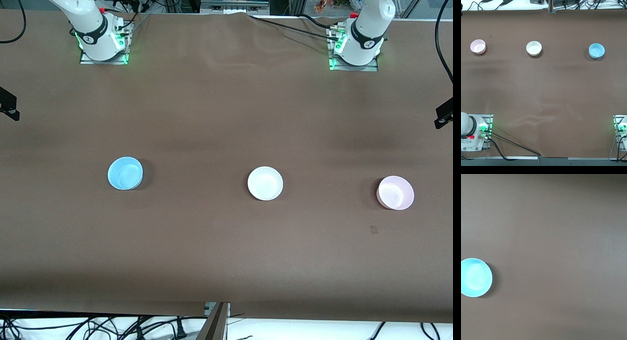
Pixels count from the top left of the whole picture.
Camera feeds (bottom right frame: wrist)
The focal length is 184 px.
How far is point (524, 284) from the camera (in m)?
0.60
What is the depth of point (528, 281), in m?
0.60
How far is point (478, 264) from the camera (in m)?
0.59
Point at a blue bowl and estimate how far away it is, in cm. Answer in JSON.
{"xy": [472, 276], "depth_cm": 59.5}
